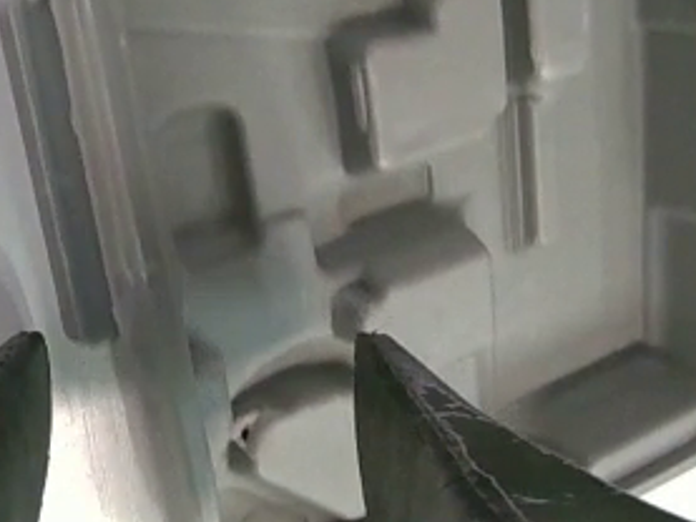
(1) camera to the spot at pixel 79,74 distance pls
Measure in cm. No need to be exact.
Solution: Looks like 13 cm.
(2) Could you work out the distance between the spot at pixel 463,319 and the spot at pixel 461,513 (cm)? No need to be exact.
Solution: 8 cm or so.
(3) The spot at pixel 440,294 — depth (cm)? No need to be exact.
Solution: Somewhere near 17 cm.
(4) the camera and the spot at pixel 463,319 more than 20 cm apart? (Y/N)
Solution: N.
